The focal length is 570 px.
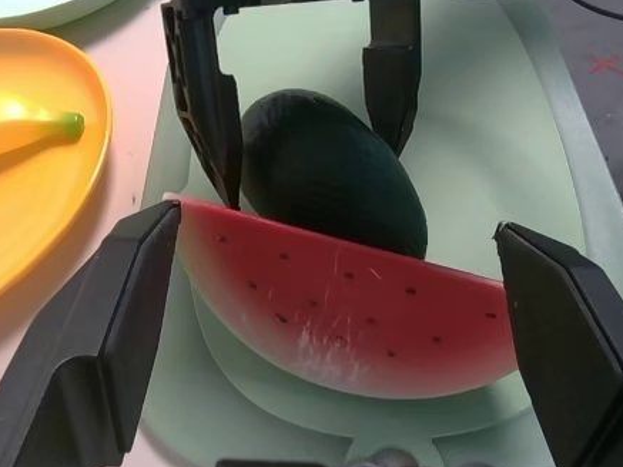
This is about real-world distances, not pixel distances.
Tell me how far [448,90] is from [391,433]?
175 mm

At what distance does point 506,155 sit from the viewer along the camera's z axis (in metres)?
0.268

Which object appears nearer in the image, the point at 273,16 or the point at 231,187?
the point at 231,187

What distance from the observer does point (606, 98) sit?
1.185 m

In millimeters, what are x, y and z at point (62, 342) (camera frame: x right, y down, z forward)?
(-36, 16, 80)

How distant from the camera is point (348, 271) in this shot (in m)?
0.165

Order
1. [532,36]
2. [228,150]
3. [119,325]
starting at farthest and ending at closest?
[532,36] → [228,150] → [119,325]

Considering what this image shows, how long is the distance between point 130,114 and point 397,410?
0.208 m

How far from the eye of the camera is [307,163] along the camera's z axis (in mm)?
210

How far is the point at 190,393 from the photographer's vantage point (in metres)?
0.225

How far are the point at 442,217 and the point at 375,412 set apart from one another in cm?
9.1

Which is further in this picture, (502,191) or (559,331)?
(502,191)

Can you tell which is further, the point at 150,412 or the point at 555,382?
the point at 150,412

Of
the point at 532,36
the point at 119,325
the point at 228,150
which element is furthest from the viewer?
the point at 532,36

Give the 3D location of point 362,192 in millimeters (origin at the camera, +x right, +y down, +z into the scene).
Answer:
(19, -15, 207)

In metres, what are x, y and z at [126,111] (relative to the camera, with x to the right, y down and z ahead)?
(-0.104, -0.068, 0.308)

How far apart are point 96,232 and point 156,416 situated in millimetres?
95

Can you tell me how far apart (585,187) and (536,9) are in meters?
0.128

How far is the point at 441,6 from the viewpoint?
1.081 ft

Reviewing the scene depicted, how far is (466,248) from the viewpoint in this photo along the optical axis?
0.811ft

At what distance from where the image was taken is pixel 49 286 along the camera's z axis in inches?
10.03

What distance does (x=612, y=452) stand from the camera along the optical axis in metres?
0.088
